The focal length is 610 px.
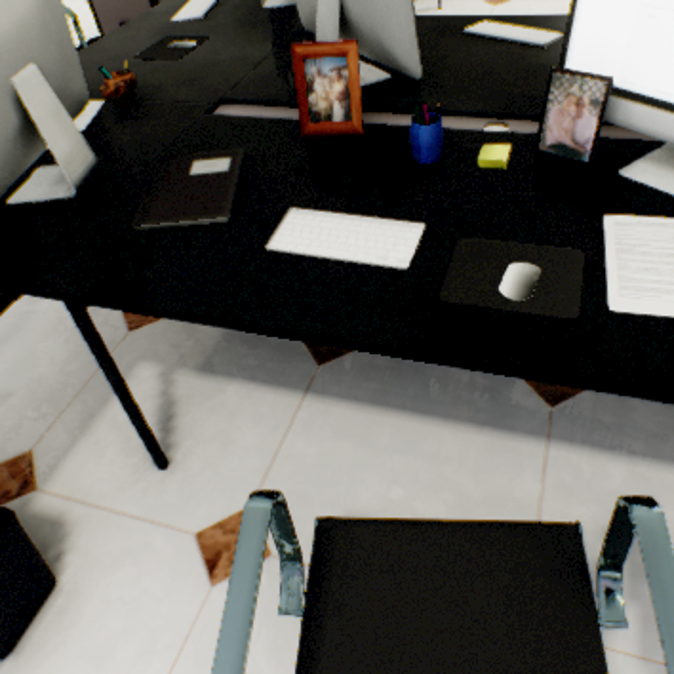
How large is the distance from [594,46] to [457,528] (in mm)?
1064

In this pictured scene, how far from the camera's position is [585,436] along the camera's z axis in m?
1.72

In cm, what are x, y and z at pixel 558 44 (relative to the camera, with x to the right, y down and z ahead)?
(72, -95, 188)

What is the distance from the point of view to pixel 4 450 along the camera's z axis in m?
1.97

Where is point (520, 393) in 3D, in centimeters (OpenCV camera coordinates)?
(57, 17, 186)

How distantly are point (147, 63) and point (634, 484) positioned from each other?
2080mm

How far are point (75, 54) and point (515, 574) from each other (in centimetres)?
165

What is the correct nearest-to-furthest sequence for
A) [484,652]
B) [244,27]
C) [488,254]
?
[484,652]
[488,254]
[244,27]

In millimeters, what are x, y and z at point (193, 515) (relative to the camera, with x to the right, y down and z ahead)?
(-385, 481, 1721)

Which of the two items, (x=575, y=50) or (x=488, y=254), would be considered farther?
(x=575, y=50)

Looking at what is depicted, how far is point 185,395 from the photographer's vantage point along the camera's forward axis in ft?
6.68

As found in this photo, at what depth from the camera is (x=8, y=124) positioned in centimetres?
135

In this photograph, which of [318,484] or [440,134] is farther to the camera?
[318,484]

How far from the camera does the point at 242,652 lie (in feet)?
2.50

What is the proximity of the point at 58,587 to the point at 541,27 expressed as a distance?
7.35 feet

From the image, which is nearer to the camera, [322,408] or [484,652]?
[484,652]

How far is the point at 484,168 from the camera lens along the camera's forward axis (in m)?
1.40

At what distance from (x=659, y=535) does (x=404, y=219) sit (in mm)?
776

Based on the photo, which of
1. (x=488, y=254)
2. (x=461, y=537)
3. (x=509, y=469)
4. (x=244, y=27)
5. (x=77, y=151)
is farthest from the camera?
(x=244, y=27)

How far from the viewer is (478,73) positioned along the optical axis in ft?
5.88

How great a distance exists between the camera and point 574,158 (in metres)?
1.37

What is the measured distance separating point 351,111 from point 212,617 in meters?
1.30

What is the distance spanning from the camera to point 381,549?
1097mm
